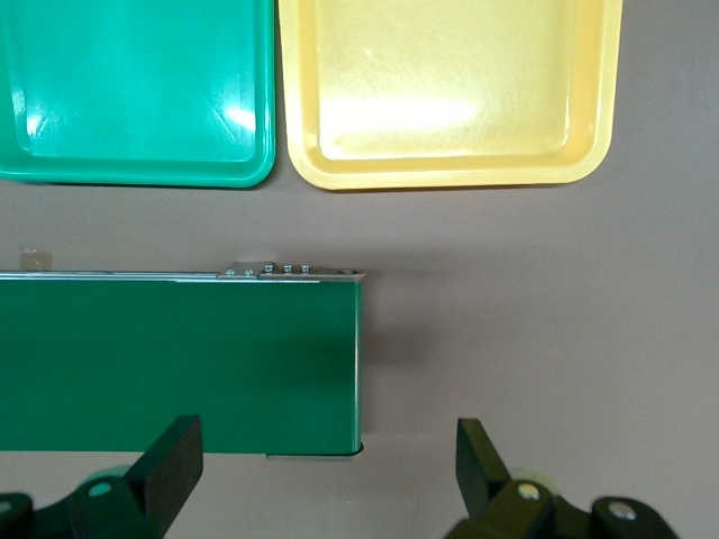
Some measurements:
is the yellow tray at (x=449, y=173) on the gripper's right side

Yes.

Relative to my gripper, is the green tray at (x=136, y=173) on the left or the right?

Left.

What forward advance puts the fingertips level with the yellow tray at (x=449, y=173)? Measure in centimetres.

Roughly 21.4cm.

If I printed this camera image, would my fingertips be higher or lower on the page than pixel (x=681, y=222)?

Lower.

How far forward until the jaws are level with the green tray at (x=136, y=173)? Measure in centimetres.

Roughly 22.0cm.

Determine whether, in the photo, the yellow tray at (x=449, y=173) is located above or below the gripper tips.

Above.

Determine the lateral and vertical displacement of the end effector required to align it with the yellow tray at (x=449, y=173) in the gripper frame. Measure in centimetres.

Right 8.6cm and up 11.8cm.

